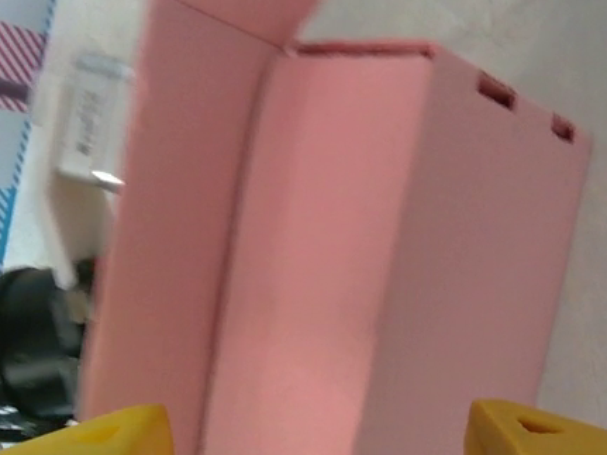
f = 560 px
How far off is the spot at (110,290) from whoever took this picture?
0.112 meters
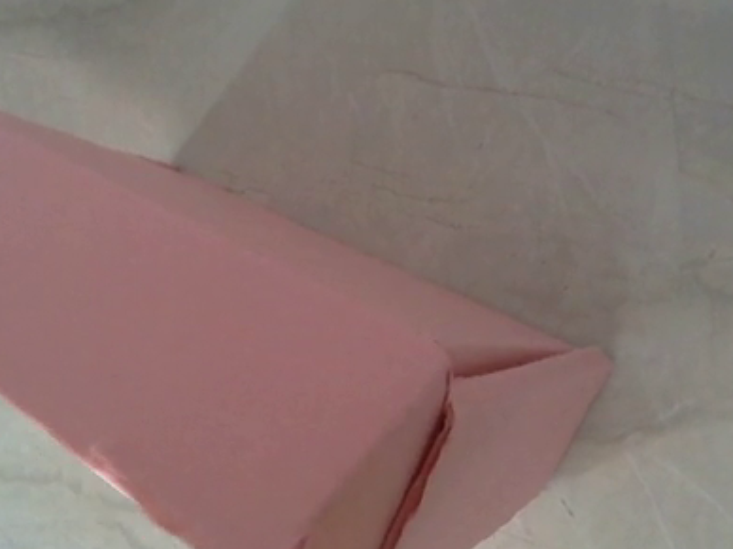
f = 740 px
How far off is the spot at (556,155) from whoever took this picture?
0.194 meters
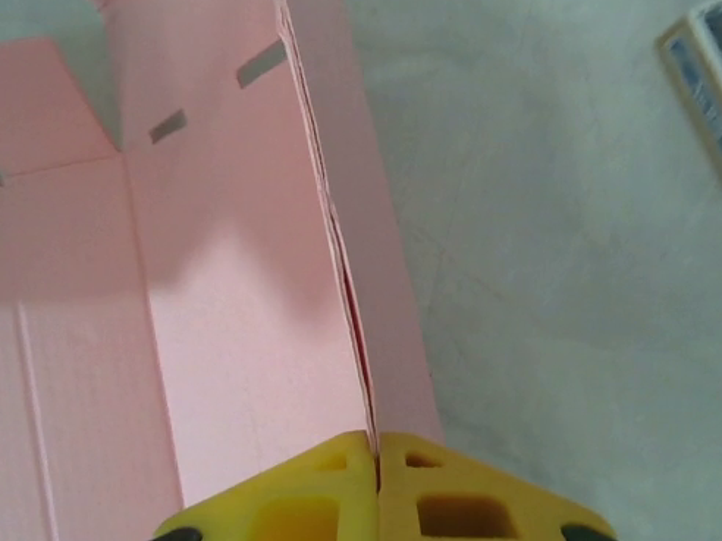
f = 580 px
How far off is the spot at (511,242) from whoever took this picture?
0.184 meters
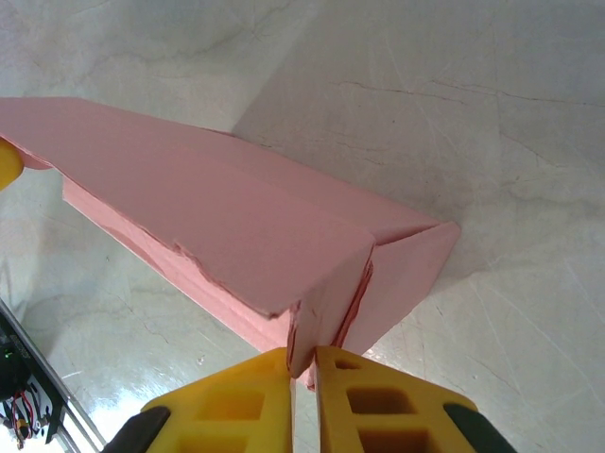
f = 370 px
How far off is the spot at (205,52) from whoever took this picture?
0.253 meters
